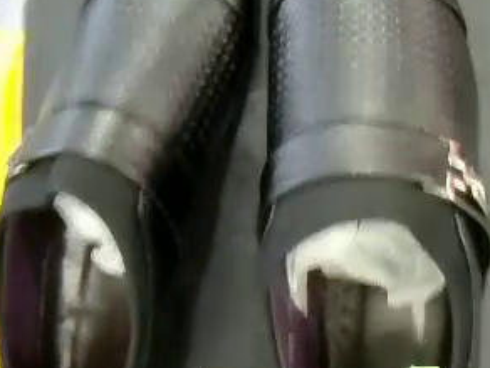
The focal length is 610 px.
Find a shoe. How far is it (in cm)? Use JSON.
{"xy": [376, 224], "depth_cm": 18.0}
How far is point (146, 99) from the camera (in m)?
0.21
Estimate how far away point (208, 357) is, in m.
0.29
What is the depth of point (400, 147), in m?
0.19
